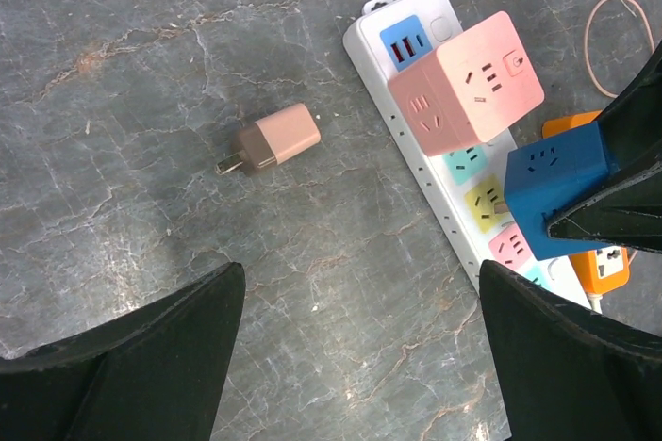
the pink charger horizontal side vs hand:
right
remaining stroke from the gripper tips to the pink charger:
0.117 m
